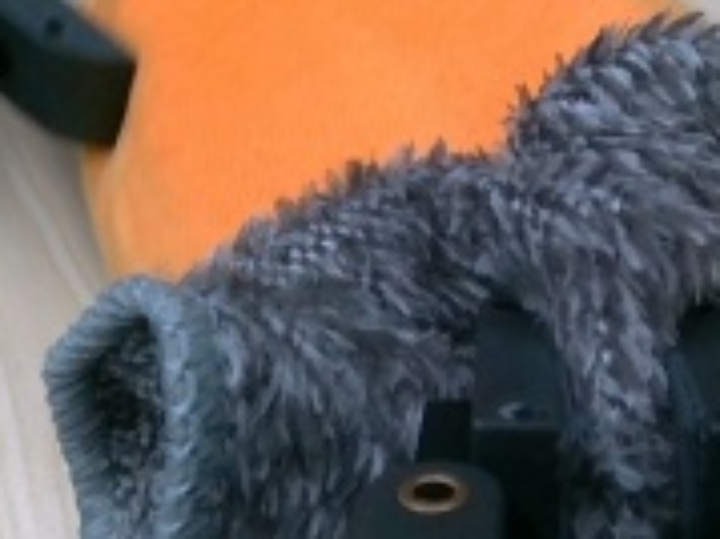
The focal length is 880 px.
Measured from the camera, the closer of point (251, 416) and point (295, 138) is point (251, 416).
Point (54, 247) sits 261 mm from the camera.
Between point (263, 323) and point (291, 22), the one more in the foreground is point (263, 323).
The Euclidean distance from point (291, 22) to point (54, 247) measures 139 mm.
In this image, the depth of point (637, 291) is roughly 83 mm.
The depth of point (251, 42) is 148 mm.
